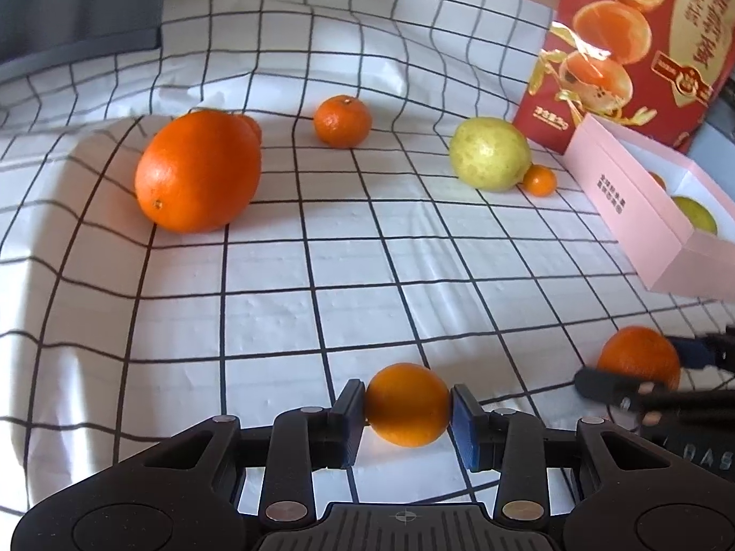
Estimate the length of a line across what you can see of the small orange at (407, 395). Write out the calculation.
True span ≈ 3.0 cm
Edge pixels: (407, 362), (407, 447)
Span in pixels = 447 - 362 = 85 px
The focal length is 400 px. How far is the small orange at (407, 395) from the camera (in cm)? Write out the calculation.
Distance from the camera = focal length × true span / span in pixels = 400 × 3.0 / 85 = 14.1 cm
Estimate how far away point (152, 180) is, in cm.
16.9
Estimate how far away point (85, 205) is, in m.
0.171
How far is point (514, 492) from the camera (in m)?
0.066
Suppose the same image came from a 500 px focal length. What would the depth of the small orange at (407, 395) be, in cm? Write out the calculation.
Distance from the camera = focal length × true span / span in pixels = 500 × 3.0 / 85 = 17.6 cm
